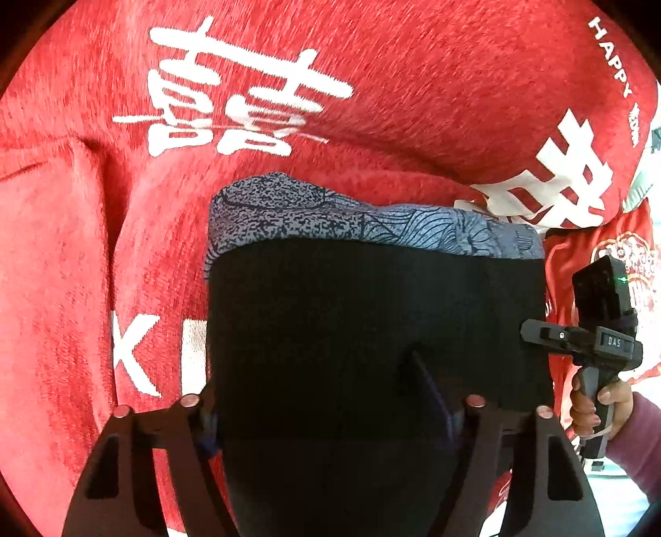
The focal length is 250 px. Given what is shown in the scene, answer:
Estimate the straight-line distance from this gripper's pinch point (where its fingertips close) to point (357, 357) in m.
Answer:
0.038

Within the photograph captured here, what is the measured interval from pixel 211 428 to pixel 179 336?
0.086 metres

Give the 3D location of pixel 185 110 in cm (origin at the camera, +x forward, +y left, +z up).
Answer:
(13.9, 11.3, 13.2)

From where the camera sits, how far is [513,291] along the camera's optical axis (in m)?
0.153

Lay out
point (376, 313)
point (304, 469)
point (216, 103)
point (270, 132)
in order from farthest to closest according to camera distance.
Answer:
point (270, 132) > point (216, 103) > point (376, 313) > point (304, 469)

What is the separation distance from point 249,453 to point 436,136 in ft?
0.787

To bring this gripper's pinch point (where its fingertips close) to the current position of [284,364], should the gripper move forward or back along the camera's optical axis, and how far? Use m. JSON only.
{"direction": "back", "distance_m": 0.047}

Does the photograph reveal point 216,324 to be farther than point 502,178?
No

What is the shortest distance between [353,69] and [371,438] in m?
0.201

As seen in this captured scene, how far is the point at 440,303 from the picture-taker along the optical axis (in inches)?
4.77

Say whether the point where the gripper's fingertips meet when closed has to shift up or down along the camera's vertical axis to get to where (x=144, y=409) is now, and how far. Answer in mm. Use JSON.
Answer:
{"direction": "down", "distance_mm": 47}

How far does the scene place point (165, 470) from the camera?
103mm

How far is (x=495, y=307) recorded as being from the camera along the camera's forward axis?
0.142 meters

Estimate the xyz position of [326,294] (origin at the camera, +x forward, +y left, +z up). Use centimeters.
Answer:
(9.4, 0.2, -0.5)

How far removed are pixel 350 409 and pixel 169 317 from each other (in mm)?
121

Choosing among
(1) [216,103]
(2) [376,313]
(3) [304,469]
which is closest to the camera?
(3) [304,469]

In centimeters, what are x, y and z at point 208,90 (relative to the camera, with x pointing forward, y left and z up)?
(12.3, 8.5, 13.1)

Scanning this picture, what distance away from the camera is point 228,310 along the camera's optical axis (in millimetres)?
86

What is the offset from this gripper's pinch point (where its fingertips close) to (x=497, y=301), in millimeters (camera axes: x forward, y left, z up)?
(14, -110, 21)

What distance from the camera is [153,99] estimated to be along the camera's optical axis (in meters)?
0.118

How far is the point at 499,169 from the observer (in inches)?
8.43

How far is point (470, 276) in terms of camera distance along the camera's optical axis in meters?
0.138

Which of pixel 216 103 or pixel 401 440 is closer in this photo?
pixel 401 440

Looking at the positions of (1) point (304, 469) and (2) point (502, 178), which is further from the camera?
(2) point (502, 178)

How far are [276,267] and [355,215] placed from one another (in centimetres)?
4.1

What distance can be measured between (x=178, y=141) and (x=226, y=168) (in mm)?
66

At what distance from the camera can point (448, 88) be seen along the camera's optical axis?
0.433 ft
